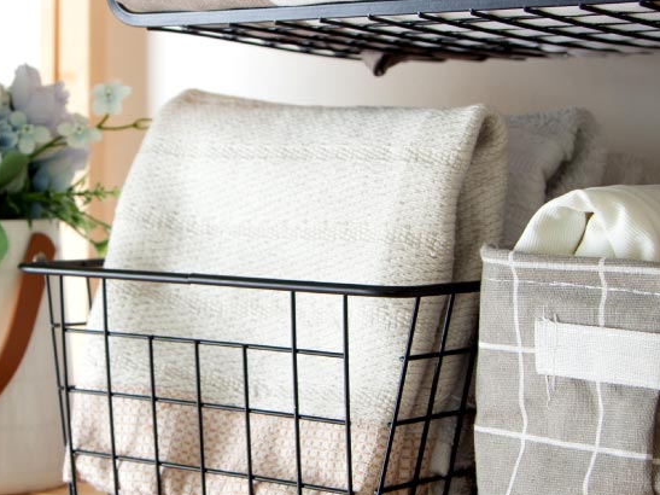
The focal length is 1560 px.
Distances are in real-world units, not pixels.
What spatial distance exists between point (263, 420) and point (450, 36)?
26 centimetres

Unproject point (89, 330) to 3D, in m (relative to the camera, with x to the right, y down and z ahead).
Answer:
(-0.14, 0.05, 0.91)

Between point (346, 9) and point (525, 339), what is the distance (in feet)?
0.63

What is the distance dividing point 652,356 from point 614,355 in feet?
0.06

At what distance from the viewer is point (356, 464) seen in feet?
2.72

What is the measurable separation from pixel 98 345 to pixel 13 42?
54 cm

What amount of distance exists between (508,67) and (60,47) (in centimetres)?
41

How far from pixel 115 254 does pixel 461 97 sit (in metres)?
0.34

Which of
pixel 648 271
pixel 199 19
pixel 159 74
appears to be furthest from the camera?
pixel 159 74

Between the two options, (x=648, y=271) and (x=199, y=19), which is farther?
(x=199, y=19)

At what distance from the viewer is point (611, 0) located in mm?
734

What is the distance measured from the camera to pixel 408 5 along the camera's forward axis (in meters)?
0.80

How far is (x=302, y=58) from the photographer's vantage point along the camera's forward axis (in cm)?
125

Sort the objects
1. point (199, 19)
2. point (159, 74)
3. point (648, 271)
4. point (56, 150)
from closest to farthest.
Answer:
1. point (648, 271)
2. point (199, 19)
3. point (56, 150)
4. point (159, 74)

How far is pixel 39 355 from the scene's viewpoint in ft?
3.38

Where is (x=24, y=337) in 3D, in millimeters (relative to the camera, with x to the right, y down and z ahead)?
(-201, 60, 1015)

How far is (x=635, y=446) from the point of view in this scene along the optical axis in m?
0.73

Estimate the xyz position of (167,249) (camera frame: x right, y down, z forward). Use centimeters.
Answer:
(-10, 0, 93)

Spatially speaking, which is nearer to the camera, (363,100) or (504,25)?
(504,25)

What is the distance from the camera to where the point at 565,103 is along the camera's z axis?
112 cm

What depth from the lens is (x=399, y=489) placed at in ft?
2.73

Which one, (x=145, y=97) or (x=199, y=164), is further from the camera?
(x=145, y=97)

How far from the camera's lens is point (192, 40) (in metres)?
1.31
